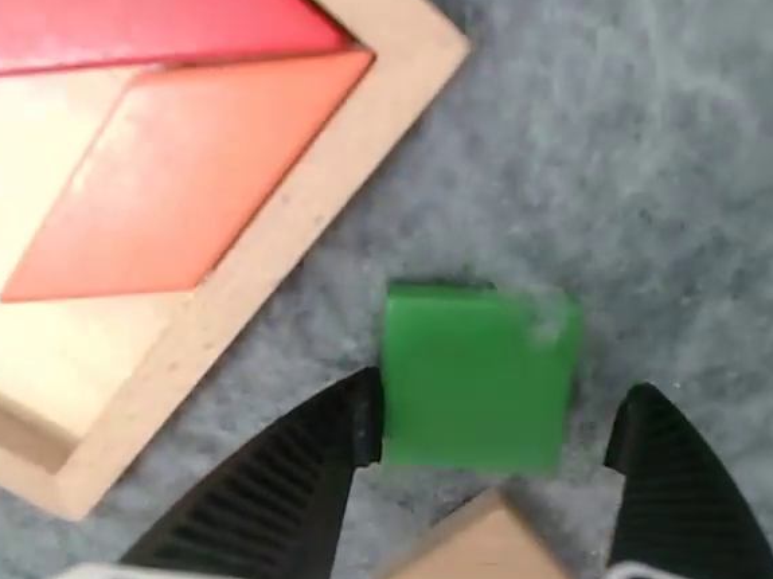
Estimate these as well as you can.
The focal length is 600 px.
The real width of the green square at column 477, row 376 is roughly 3.6 cm.
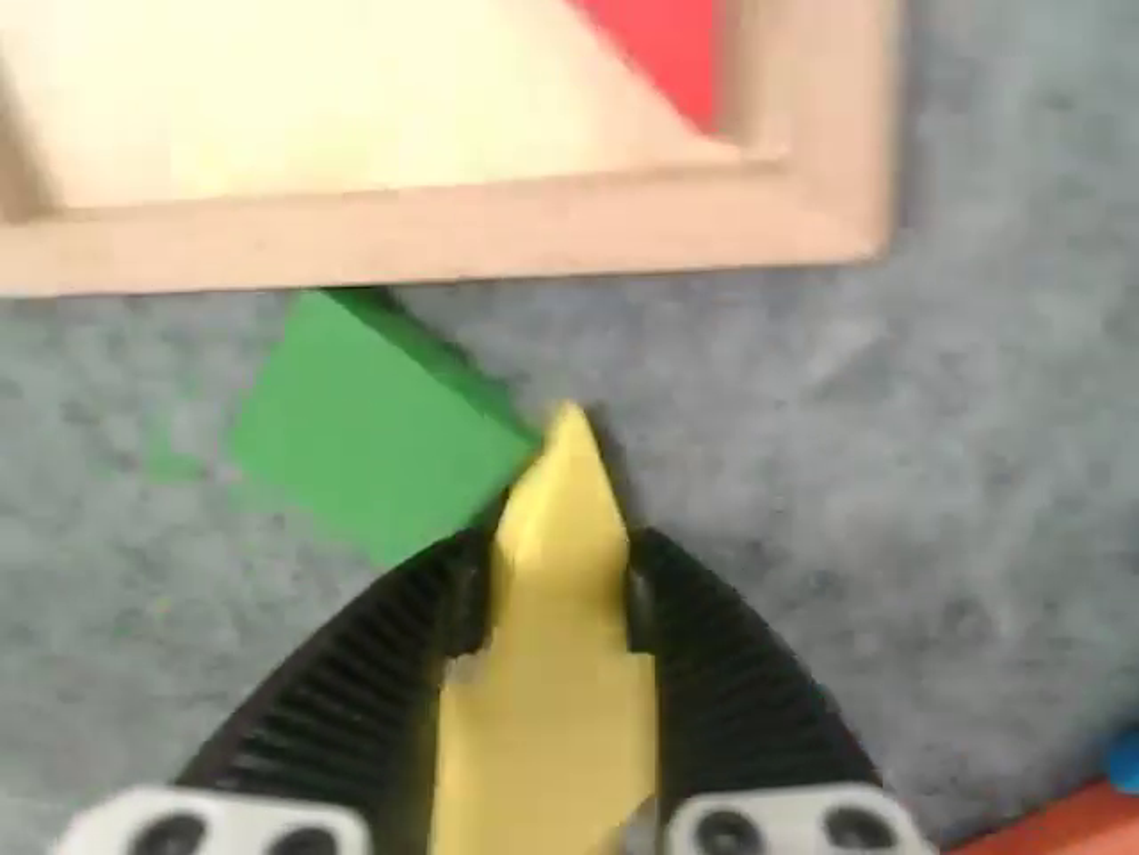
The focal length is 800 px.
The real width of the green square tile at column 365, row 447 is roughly 3.7 cm.
